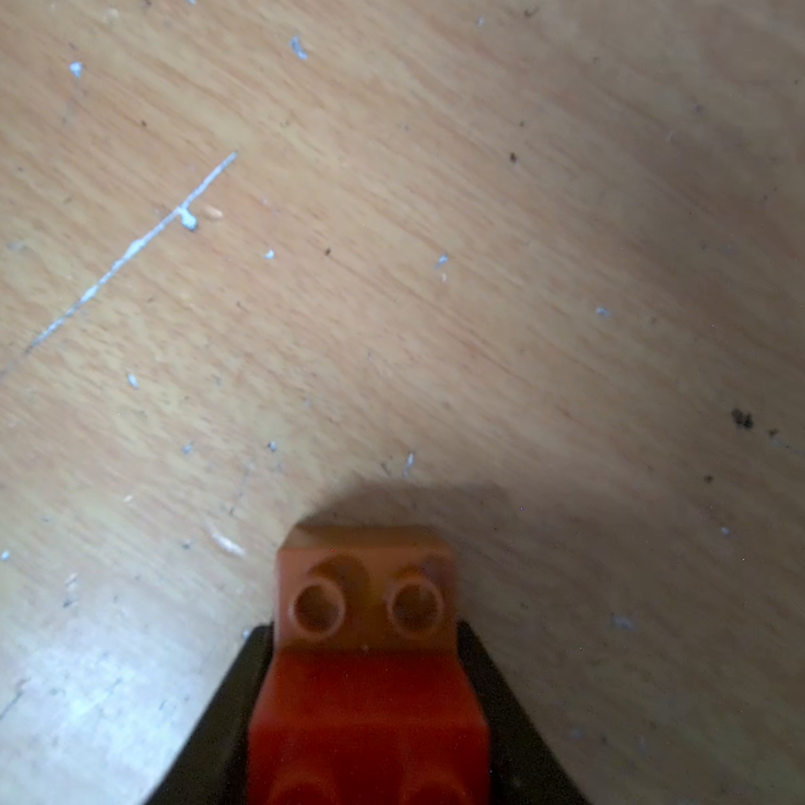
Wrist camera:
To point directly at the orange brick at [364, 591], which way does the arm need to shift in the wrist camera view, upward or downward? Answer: Up
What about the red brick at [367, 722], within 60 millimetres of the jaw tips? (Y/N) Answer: Y
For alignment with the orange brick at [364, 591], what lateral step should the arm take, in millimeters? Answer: Right by 2 millimetres
